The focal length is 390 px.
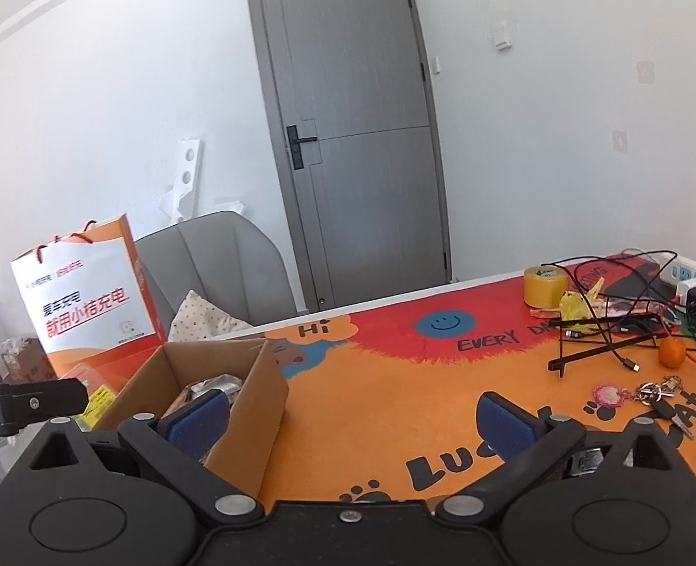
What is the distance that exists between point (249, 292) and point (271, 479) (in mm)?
807

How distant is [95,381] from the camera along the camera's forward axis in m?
0.43

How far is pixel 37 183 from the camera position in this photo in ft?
5.60

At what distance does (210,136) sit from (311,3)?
2.953 feet

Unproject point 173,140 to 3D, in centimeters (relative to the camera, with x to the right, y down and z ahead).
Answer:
(-91.7, -75.7, 180.4)

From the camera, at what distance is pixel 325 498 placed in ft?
1.09

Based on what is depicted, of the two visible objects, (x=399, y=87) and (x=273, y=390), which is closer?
(x=273, y=390)

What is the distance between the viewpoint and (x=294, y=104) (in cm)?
185.2

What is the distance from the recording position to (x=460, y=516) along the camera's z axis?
5.2 centimetres

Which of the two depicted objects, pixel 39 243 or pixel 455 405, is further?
pixel 39 243

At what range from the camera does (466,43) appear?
53.59 inches

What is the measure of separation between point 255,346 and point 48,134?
222.8 centimetres

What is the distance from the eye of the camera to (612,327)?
48.0 centimetres

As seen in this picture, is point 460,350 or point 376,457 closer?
point 376,457

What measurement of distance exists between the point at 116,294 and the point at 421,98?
6.203ft

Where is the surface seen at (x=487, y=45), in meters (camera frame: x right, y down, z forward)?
(0.525, -0.911, 1.211)

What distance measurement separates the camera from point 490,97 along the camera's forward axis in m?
1.33

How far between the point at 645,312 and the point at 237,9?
7.055ft

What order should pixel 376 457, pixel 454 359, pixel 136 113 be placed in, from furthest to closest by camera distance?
pixel 136 113 → pixel 454 359 → pixel 376 457

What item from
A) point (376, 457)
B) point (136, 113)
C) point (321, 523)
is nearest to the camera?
point (321, 523)

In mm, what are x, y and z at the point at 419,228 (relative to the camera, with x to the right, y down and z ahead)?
(406, -313, 2171)

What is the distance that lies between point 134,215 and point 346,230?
47.00 inches

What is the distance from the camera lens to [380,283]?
2259 mm
